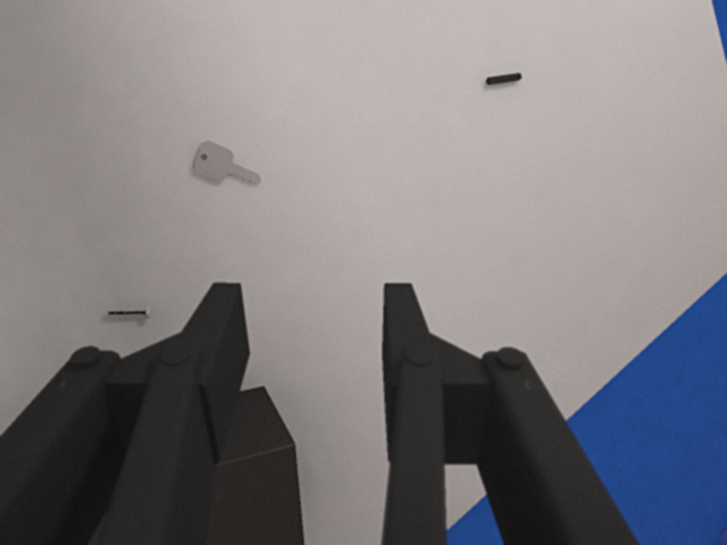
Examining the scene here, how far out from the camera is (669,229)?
0.531 m

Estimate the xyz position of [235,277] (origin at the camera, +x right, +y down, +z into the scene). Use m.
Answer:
(-0.089, 0.004, 0.372)

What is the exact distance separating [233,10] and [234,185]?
0.108 metres

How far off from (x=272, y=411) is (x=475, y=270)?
203 millimetres

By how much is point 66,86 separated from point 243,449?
0.770ft

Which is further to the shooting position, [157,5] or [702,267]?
[702,267]

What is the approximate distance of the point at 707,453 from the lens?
5.586 feet

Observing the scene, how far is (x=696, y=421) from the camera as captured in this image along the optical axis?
5.391ft

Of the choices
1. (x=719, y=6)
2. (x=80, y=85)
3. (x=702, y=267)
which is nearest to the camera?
(x=80, y=85)

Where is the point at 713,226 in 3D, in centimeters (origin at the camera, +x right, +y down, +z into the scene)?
(36.3, -4.8, 55.6)

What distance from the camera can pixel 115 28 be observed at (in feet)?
1.023

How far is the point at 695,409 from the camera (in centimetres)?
162.7

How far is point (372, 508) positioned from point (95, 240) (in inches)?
12.29

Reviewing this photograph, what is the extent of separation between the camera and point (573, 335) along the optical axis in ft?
1.679

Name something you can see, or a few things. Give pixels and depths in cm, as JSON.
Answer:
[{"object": "key", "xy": [220, 164], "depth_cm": 34.9}, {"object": "bolt", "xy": [131, 312], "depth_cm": 34.6}]

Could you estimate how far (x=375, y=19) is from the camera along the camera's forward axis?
0.370 m

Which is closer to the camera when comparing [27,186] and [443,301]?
[27,186]

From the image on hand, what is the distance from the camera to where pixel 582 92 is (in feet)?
1.483
